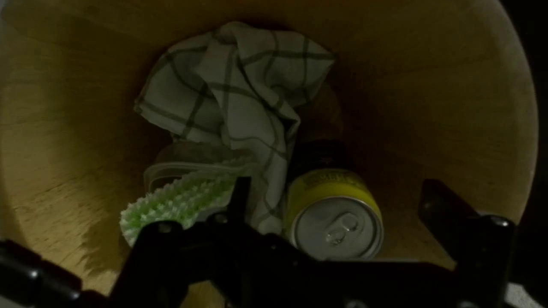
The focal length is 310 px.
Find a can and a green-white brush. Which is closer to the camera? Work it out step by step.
Can: at (334, 228), depth ≈ 18.0 cm
Green-white brush: at (197, 193), depth ≈ 22.1 cm
Comparison: 18.0 < 22.1
Answer: can
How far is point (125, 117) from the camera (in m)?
0.23
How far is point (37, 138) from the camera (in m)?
0.18
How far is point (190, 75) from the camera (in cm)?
22.1
